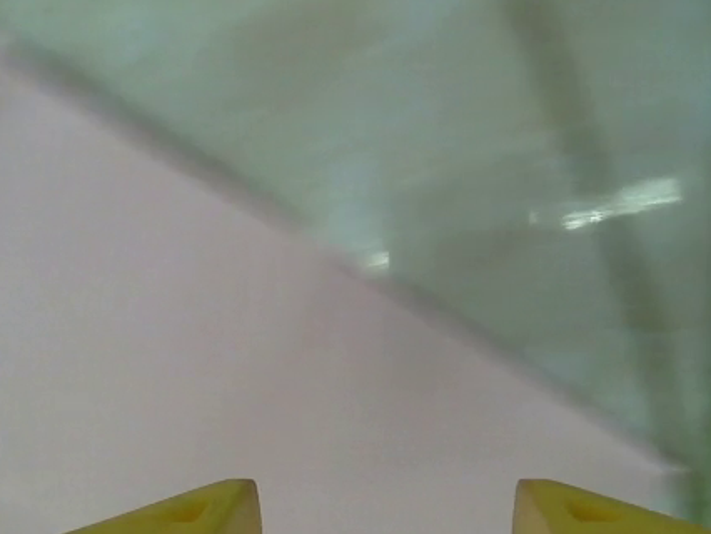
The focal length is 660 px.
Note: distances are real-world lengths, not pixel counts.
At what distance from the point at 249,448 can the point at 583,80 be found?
0.546 ft

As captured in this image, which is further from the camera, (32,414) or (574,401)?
(32,414)

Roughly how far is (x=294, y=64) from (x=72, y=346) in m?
0.129

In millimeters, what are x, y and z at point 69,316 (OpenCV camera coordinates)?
(-103, 18, 241)

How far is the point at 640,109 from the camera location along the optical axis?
0.637 feet

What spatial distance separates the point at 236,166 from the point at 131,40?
54 mm

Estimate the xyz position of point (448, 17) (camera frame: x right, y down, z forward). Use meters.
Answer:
(0.029, -0.077, 0.200)

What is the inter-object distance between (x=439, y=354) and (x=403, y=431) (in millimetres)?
30

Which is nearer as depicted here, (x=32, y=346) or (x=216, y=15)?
(x=216, y=15)

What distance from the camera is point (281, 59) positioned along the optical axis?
0.212m

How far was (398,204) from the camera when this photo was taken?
0.696 ft

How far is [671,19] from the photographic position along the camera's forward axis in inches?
7.42

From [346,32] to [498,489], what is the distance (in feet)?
0.521

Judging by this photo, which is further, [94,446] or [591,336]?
[94,446]

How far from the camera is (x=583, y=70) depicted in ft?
0.641

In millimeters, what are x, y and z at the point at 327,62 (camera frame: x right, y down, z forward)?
(-9, -65, 209)

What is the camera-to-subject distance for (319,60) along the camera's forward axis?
209 mm

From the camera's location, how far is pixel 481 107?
20.2cm

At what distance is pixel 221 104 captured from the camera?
21.8 centimetres

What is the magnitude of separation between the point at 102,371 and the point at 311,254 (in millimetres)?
90

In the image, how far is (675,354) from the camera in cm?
20.3
